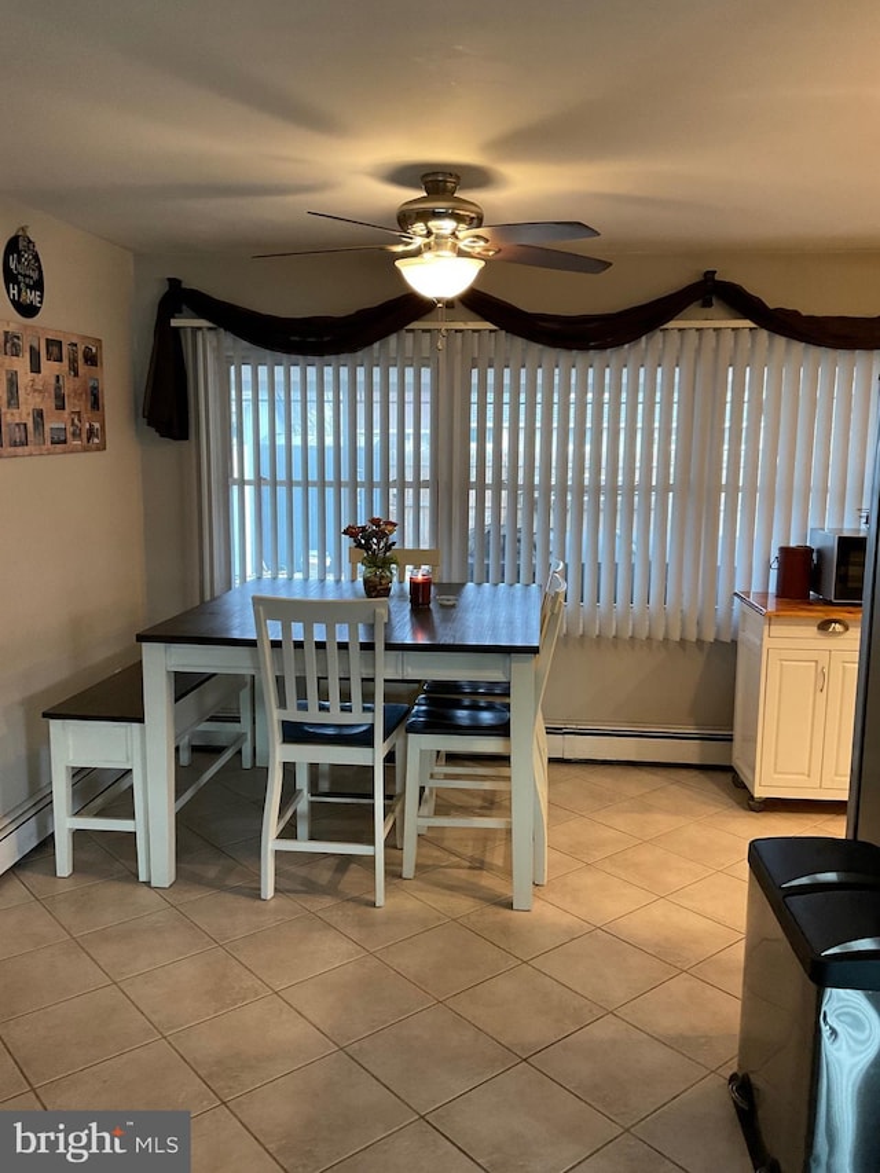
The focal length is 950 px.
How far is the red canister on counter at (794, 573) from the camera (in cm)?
414.8
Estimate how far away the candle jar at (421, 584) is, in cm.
370.5
